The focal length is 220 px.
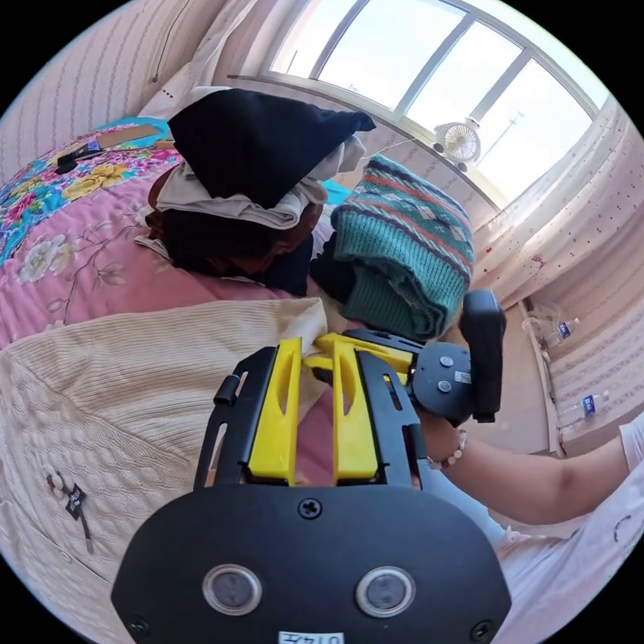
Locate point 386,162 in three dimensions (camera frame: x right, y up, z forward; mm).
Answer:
(167, 416, 463)

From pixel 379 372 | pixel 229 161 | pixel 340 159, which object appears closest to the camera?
pixel 379 372

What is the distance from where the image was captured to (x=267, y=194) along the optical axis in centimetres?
27.2

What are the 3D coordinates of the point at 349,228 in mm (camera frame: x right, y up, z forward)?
(51, 169, 374)

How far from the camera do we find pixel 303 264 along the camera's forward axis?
1.363 ft

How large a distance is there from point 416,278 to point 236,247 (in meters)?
0.291

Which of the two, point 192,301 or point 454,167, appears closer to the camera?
point 192,301

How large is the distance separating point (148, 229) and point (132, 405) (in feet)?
1.173

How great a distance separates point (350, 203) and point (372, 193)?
3.22 inches

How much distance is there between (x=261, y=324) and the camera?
1.108 ft

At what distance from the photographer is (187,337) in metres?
0.268

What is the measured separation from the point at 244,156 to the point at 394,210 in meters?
0.304

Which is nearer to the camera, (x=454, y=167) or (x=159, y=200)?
(x=159, y=200)

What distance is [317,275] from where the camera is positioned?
43.6 cm

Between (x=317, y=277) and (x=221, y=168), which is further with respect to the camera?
(x=317, y=277)

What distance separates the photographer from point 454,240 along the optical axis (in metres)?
0.405

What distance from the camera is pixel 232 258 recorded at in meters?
0.327

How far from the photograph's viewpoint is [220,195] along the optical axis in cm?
27.3

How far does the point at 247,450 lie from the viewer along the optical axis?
0.061 meters

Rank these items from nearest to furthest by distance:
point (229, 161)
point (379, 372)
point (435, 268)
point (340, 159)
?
point (379, 372), point (229, 161), point (340, 159), point (435, 268)

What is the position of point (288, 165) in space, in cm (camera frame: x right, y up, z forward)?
(-4.6, 22.3, 26.1)

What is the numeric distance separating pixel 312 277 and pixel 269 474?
0.411 m

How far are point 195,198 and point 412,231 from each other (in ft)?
1.299
